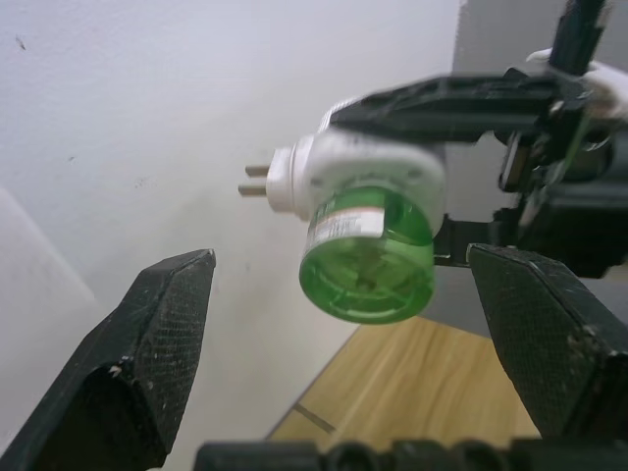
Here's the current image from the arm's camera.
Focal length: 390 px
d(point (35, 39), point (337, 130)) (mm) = 160
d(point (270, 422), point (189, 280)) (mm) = 411
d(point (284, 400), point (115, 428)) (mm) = 433
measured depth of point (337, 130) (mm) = 134
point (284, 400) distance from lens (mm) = 461
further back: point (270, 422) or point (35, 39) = point (270, 422)
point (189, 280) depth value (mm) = 86
